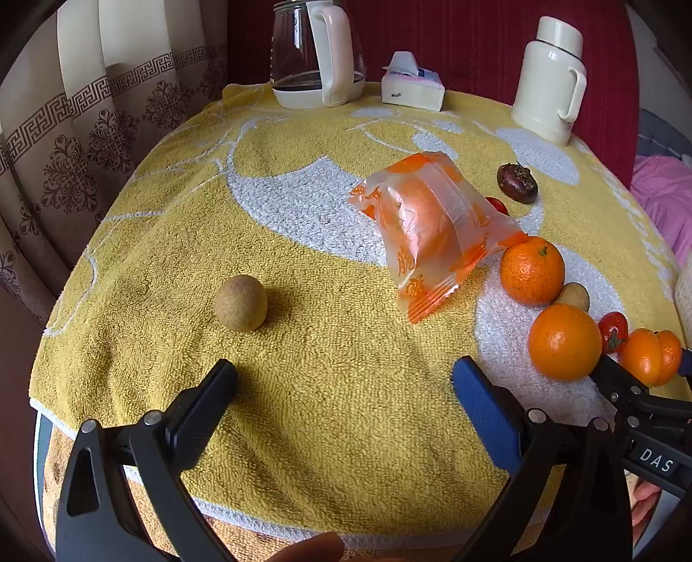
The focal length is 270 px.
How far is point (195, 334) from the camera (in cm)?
12.1
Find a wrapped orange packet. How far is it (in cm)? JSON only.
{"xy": [428, 234], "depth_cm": 11.7}
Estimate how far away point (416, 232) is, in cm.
12.0
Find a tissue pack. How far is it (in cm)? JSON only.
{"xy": [413, 84], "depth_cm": 29.8}
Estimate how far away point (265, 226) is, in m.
0.172
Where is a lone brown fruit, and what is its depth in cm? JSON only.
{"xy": [241, 303], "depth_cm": 11.2}
